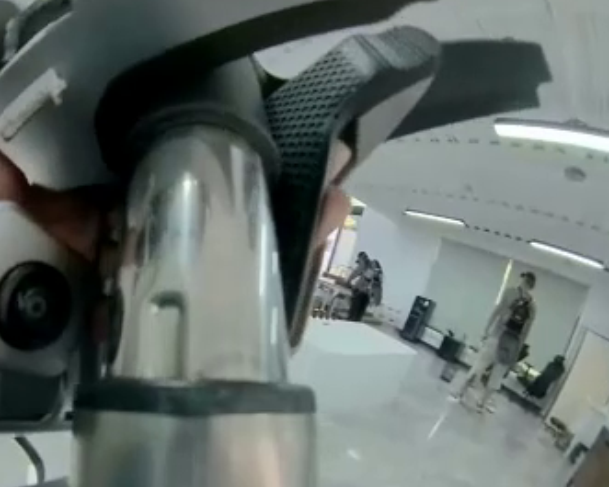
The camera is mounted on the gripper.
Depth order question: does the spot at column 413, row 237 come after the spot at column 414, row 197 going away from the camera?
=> yes
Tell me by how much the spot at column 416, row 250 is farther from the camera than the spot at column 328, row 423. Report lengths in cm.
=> 553
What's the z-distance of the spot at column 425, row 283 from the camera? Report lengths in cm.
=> 707
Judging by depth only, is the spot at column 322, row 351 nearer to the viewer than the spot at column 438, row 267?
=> yes
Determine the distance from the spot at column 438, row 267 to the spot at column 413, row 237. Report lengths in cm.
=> 98
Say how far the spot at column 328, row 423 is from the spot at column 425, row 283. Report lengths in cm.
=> 589
